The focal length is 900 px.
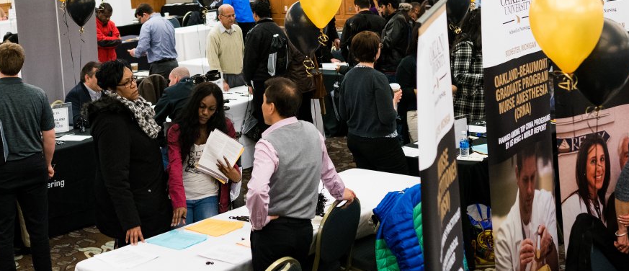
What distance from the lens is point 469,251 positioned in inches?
207

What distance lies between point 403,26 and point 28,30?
3212mm

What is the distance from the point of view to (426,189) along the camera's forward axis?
2463 mm

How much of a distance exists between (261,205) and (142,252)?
0.66m

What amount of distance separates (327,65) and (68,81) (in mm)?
2666

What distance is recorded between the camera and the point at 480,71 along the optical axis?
6.16 m

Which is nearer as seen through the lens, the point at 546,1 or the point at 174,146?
the point at 546,1

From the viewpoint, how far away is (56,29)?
7515 millimetres

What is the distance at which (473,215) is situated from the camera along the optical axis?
17.3 feet

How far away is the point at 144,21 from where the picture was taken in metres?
10.0

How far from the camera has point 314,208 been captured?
3.81 meters

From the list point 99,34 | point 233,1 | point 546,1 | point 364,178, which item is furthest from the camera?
point 233,1

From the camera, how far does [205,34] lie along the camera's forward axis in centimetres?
1254

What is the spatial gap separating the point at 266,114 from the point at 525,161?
1.06 m

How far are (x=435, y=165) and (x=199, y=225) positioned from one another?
2.00m

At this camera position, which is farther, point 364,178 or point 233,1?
point 233,1

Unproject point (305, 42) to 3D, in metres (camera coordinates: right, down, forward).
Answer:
(-0.07, -0.66, 6.35)

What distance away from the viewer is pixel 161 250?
12.9 feet

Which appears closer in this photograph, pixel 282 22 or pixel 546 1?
pixel 546 1

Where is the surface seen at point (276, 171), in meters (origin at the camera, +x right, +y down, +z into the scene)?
(-0.16, 0.15, 3.66)

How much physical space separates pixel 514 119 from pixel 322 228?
952 mm

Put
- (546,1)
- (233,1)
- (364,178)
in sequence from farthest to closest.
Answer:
1. (233,1)
2. (364,178)
3. (546,1)

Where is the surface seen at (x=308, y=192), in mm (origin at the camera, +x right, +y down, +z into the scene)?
(-28, 234, 3740)
